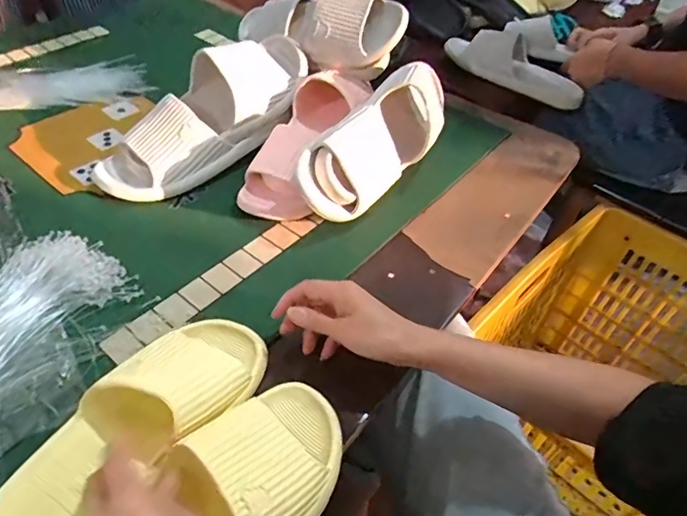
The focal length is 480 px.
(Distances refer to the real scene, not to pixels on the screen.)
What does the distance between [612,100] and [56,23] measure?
109.0cm

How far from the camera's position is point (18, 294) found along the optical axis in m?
0.483

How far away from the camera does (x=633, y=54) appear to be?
2.627 ft

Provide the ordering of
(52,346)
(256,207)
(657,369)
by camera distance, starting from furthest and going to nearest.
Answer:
1. (657,369)
2. (256,207)
3. (52,346)

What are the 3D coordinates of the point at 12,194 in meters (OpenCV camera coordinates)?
(-0.421, -0.081, 0.612)

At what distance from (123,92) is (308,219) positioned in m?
0.424

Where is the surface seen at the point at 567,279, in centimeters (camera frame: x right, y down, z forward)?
(46.6, 4.4, 99.9)

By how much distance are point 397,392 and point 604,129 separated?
62.7 cm

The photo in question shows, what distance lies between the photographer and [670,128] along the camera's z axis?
776 mm

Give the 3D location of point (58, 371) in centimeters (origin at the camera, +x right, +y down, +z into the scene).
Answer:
(-25.9, 10.4, 43.7)

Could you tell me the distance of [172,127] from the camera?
614 mm

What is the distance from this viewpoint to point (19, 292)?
48.5 centimetres

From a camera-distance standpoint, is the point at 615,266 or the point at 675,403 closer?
the point at 675,403

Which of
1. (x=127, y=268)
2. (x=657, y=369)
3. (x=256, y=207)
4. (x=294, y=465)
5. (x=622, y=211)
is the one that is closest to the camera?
(x=294, y=465)

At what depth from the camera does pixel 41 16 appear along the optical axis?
38.47 inches

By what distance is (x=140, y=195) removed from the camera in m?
0.613

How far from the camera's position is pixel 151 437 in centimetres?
40.9

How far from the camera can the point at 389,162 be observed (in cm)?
61.7

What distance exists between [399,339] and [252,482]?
0.161 m

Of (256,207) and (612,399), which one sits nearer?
(612,399)

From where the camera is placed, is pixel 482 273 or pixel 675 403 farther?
pixel 482 273

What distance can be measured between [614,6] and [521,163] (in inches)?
41.50

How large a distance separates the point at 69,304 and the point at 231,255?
172 millimetres
